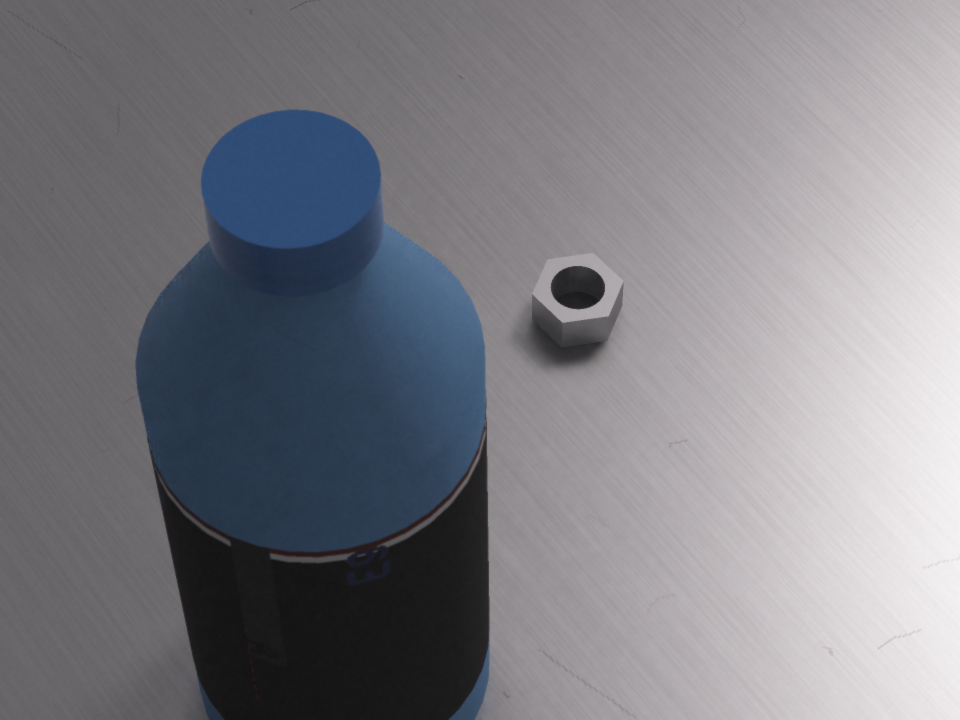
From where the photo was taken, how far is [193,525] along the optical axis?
47.0cm

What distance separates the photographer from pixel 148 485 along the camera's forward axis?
0.588 meters

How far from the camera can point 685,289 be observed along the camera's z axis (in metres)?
0.619

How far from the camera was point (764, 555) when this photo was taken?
1.887 feet

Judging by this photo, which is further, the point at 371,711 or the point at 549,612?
the point at 549,612

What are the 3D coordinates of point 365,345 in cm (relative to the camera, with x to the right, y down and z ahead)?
(-2.0, -0.2, 43.9)

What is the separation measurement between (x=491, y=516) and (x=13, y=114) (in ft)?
0.567

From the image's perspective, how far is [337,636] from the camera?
1.595ft

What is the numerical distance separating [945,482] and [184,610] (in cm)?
18.2

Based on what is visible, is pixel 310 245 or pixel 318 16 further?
pixel 318 16

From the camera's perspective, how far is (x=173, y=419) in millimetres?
452

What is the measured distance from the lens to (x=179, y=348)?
1.473 ft

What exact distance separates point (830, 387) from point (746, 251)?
0.044m

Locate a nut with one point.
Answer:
(577, 279)

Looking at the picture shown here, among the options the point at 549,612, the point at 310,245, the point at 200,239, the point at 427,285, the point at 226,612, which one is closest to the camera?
the point at 310,245

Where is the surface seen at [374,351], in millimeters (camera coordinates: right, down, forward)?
(-18, -1, 440)

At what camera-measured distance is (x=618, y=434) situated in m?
0.595

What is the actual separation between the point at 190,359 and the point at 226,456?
0.059 feet
